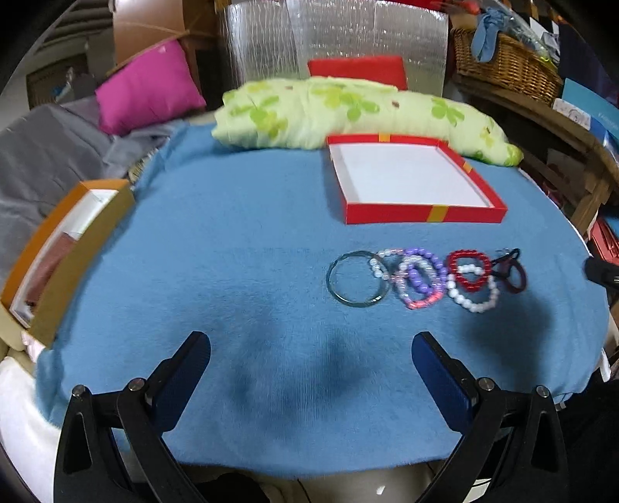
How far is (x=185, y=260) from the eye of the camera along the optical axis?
0.271 m

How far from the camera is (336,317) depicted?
0.701 ft

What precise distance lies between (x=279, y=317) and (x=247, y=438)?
0.118 metres

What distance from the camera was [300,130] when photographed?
0.440 meters

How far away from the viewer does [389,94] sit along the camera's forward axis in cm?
42.9

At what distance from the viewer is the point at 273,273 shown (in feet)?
0.817

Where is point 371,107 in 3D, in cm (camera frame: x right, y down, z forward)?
(13.4, -34.2, 41.8)

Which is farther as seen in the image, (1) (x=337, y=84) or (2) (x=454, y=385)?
(1) (x=337, y=84)

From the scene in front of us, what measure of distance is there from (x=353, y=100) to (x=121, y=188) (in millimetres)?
523

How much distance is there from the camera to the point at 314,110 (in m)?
0.429

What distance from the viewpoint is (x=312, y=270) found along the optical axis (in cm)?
24.8

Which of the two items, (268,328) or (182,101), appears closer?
(268,328)

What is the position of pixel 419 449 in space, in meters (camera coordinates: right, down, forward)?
(0.092, 0.153, 0.137)

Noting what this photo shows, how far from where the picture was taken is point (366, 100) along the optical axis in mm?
417

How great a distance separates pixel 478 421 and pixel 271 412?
6.58 inches

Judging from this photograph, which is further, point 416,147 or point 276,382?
point 416,147

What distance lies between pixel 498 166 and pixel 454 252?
18.80 inches

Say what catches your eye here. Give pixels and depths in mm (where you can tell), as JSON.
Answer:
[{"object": "orange box", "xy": [58, 252]}, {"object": "grey-green bangle", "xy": [357, 279]}, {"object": "open red box", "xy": [414, 182], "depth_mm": 350}, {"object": "green floral pillow", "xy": [348, 112], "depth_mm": 427}, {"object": "red bead bracelet", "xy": [469, 270]}, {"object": "white pearl bracelet", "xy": [473, 295]}]
